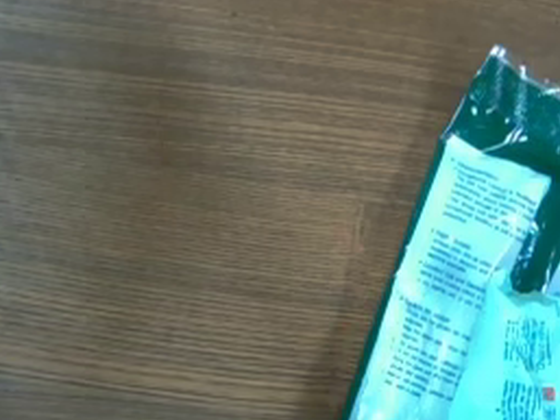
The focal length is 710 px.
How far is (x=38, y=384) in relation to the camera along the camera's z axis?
0.30 meters

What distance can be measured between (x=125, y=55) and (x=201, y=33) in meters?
0.04

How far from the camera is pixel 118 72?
31.7cm

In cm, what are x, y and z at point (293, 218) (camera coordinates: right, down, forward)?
(0.6, 0.4, 32.3)

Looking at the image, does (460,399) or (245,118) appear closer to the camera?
(460,399)

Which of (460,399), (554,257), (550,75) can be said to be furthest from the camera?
(550,75)

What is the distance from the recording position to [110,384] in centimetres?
30.8

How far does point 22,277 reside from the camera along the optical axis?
0.31 metres

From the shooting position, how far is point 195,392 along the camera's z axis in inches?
12.31

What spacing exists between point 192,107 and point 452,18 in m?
0.13

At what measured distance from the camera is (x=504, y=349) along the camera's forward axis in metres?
0.29

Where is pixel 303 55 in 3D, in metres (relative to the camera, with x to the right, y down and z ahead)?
(0.011, -0.072, 0.328)

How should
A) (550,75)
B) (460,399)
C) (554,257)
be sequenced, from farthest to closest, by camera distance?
(550,75) > (554,257) > (460,399)

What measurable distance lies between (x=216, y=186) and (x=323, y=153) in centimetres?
5.1

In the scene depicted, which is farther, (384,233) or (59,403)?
(384,233)

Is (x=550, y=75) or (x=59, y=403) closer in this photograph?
(x=59, y=403)

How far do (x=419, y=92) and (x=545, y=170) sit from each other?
69 mm

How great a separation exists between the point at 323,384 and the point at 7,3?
220 millimetres

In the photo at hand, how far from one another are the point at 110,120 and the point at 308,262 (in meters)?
0.11

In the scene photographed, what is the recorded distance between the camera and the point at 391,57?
0.33m

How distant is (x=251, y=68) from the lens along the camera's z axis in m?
0.33

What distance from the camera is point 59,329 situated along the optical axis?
307 millimetres

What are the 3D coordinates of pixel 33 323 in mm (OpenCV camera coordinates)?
(-105, 48, 306)
